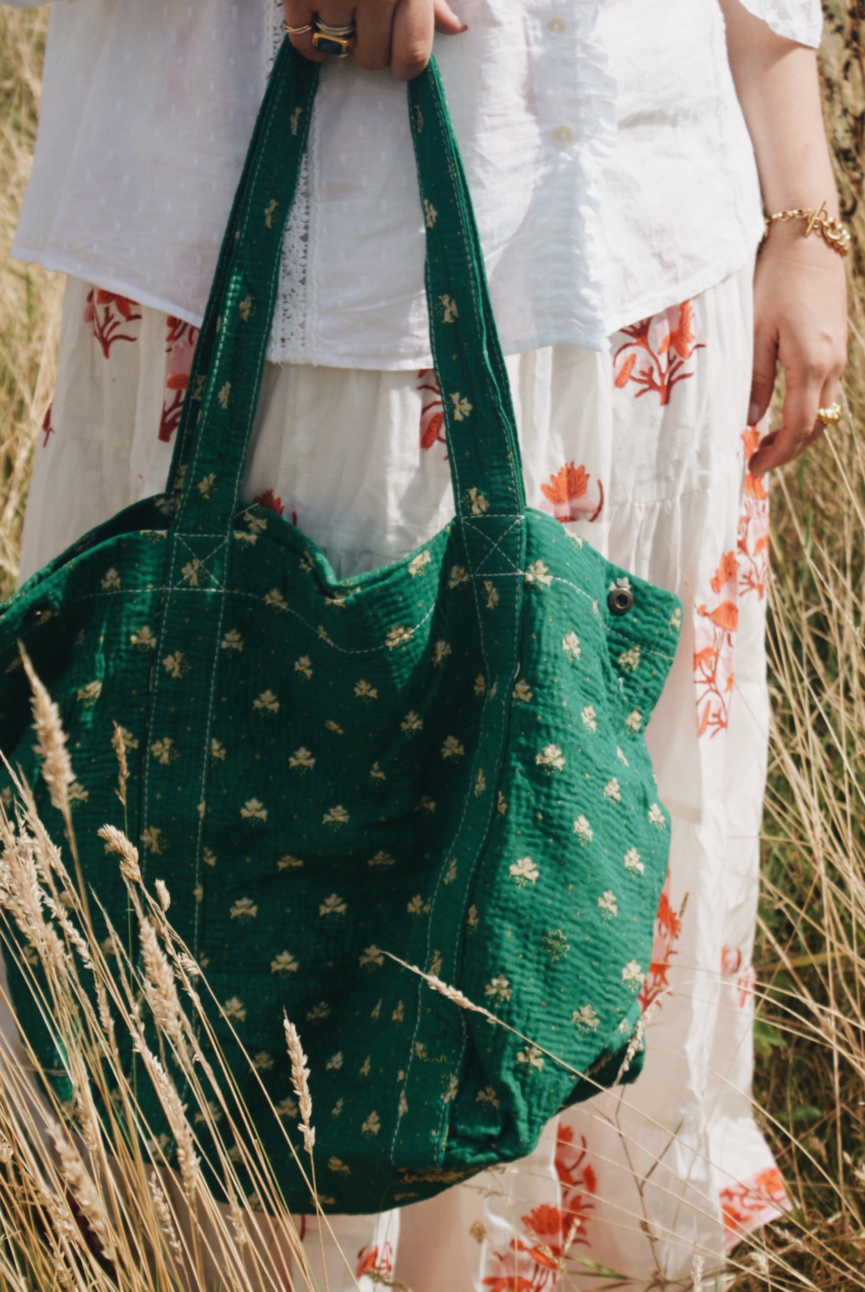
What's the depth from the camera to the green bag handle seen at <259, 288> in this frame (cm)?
99.5 centimetres
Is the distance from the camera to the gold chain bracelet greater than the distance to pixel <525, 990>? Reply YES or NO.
YES
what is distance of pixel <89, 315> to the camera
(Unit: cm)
108.6 centimetres
